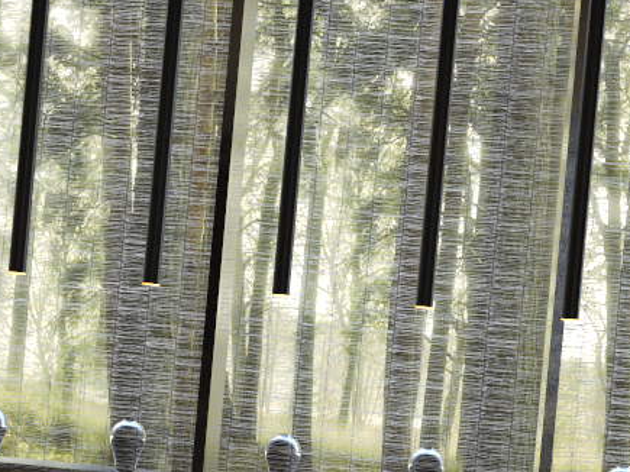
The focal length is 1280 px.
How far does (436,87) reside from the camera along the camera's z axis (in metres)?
4.42

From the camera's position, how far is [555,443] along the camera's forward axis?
1805 cm

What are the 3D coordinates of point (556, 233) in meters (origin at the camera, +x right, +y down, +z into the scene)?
(1.07, -0.01, 5.67)

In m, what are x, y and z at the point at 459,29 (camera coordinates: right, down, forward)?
(2.09, -2.95, 18.84)

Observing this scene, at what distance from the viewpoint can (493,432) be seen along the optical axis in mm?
18169

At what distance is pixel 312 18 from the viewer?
14.7 feet

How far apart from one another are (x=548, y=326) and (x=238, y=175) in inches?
59.4

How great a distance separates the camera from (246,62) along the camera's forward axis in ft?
19.4

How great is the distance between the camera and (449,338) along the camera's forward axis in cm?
555

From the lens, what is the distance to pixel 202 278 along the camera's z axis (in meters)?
18.9

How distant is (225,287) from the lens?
5.68 metres

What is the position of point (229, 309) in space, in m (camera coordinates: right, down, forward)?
(-0.39, 0.34, 5.90)

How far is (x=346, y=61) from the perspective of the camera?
1897 centimetres
